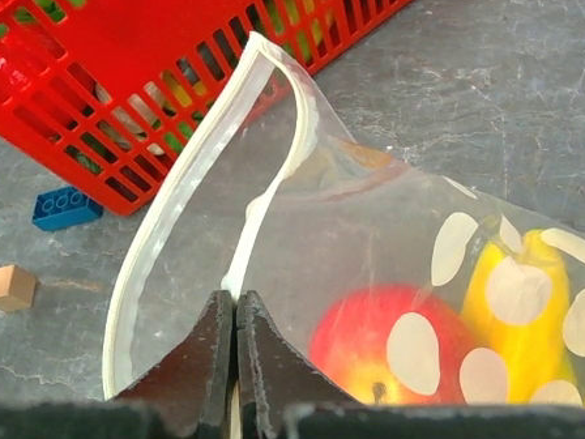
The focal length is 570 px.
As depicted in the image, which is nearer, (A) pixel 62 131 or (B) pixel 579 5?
(A) pixel 62 131

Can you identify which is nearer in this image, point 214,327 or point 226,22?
point 214,327

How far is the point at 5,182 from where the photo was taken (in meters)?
0.583

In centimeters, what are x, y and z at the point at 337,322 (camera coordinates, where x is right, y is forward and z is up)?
(1.4, 18.6, -3.4)

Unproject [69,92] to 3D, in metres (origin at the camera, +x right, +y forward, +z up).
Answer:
(-0.150, 0.369, 0.085)

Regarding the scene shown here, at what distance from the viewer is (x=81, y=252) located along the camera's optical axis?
489mm

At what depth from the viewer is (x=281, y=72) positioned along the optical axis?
0.660 ft

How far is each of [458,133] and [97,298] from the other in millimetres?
313

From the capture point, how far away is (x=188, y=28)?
385mm

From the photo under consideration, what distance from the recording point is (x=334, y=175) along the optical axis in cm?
17.9

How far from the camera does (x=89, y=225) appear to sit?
0.504 meters

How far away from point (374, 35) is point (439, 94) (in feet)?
0.316

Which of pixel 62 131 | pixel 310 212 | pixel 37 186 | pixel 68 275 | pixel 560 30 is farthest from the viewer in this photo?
pixel 37 186

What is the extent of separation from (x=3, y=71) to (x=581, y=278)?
1.101 feet

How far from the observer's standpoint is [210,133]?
211 mm

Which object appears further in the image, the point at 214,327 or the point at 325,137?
the point at 325,137

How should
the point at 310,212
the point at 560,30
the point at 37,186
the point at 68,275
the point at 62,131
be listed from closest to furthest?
the point at 310,212, the point at 62,131, the point at 560,30, the point at 68,275, the point at 37,186

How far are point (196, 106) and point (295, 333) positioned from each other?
302mm

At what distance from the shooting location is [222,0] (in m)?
0.387

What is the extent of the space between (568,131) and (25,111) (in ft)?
1.195

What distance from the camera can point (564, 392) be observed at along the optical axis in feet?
0.815

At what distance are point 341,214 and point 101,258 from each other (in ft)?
1.144

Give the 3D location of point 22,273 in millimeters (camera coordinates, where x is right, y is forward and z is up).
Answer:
(-238, 476, -48)
